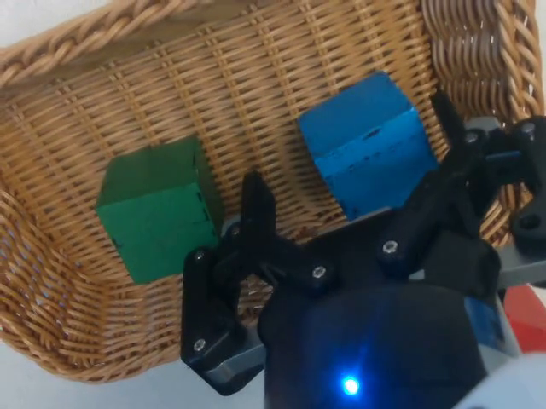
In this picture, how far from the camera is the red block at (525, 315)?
33.8 cm.
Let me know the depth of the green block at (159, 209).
24.4 cm.
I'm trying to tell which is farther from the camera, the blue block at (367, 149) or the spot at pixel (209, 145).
The spot at pixel (209, 145).
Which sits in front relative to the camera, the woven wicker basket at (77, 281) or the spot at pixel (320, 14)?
The spot at pixel (320, 14).
